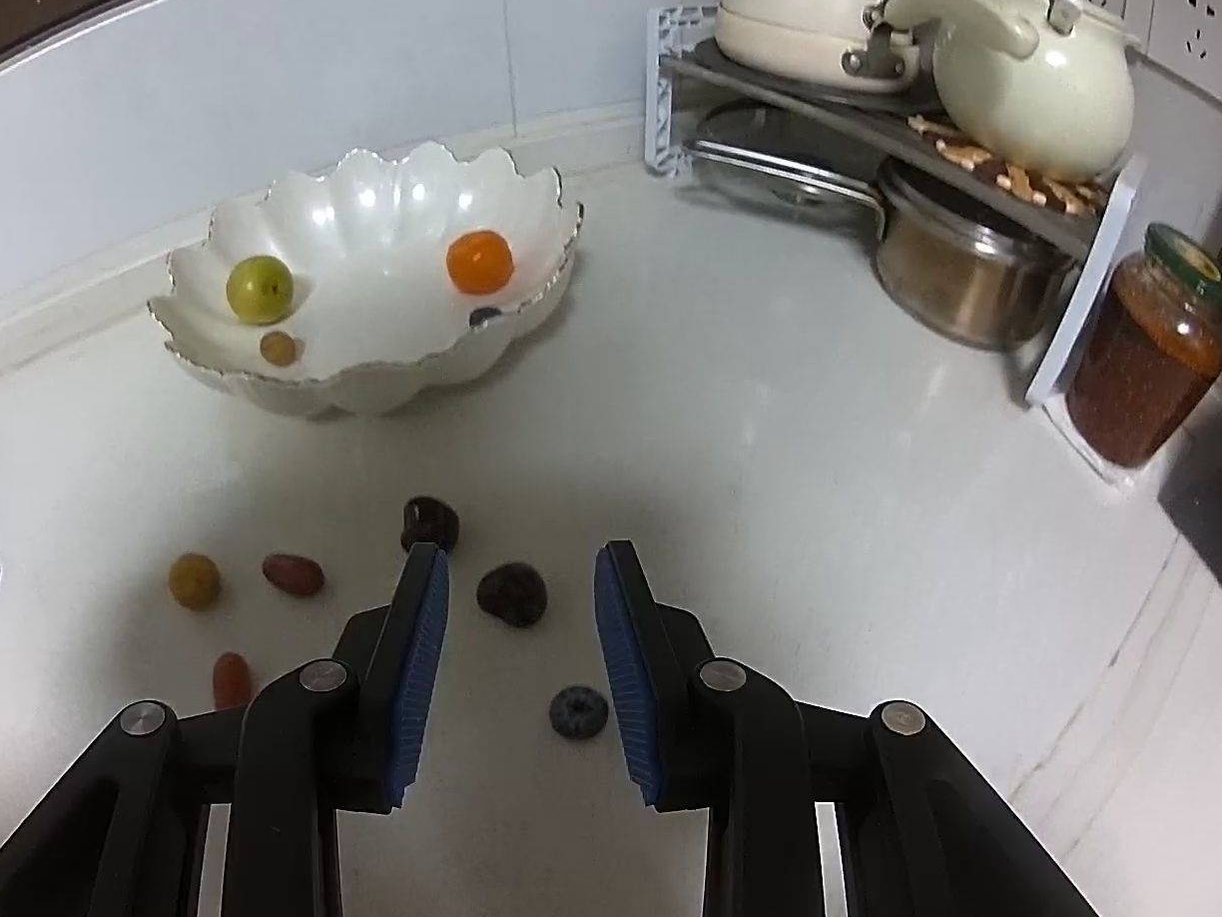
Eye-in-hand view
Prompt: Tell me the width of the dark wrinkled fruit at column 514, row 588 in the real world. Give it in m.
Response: 0.029 meters

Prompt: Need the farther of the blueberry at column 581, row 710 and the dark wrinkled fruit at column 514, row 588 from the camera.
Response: the dark wrinkled fruit

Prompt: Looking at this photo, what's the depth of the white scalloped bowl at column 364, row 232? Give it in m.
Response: 0.472 meters

